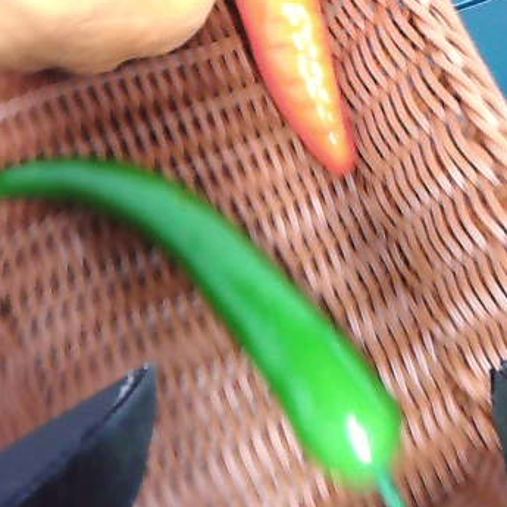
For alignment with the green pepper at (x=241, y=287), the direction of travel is left.
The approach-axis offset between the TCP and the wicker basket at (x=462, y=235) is 3.6 inches.
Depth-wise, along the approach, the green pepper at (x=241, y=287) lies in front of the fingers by 2.9 inches.
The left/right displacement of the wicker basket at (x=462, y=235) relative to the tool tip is 1.8 inches to the right.
